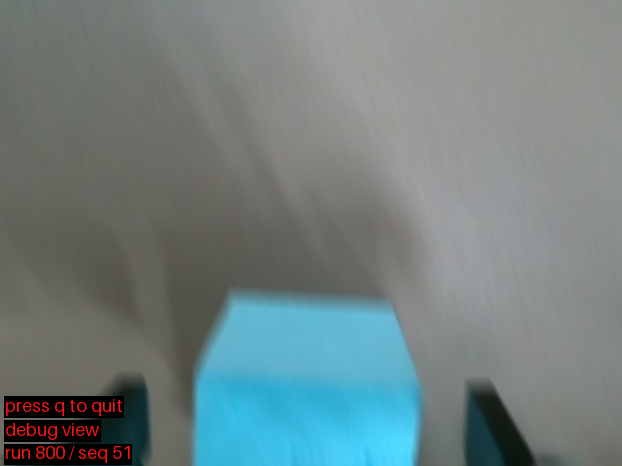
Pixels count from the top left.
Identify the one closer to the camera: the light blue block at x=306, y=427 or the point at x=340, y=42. light blue block at x=306, y=427
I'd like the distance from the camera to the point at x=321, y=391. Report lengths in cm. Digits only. 13.1
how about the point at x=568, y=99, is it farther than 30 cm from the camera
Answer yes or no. no
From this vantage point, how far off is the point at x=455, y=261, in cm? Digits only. 19.5
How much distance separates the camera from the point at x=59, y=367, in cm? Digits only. 20.4
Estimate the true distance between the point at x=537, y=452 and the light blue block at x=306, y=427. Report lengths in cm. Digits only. 12.0
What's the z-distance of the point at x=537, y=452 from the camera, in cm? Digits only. 20.6
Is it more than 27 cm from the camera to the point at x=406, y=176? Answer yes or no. no
